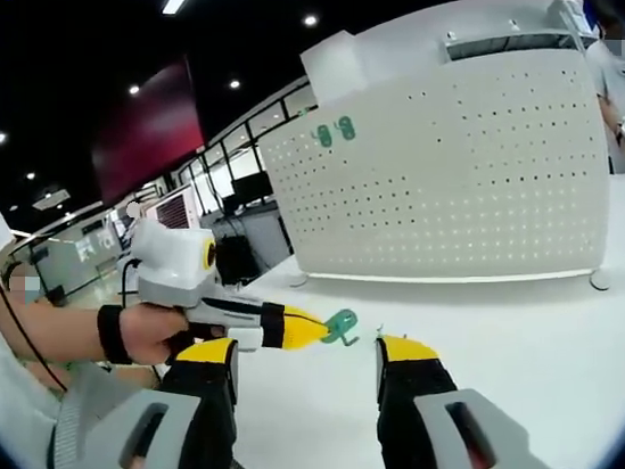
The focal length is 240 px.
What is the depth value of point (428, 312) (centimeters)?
That's 34.6 centimeters.
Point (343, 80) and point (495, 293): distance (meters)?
My estimate is 2.788 meters.
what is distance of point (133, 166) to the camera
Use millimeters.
652 millimeters or so.
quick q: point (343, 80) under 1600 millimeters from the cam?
No
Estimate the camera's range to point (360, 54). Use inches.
About 88.3 inches.
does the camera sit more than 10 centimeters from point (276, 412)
Yes
